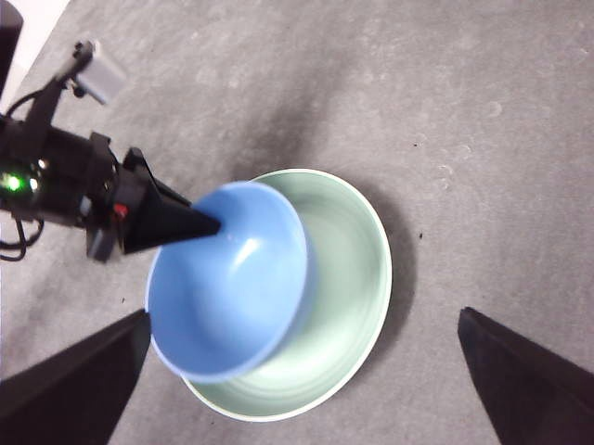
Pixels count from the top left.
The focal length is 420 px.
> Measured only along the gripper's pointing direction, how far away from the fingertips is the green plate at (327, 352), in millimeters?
Looks like 149 mm.
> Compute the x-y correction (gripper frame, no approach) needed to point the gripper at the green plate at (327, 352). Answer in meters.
Move the gripper 0.016 m to the right and 0.131 m down.
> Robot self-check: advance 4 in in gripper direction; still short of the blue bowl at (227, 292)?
yep
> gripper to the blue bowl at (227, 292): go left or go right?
That's left.
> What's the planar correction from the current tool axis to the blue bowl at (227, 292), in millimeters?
To line the gripper up with the blue bowl at (227, 292) in its own frame, it should move 63 mm to the left and 107 mm down.
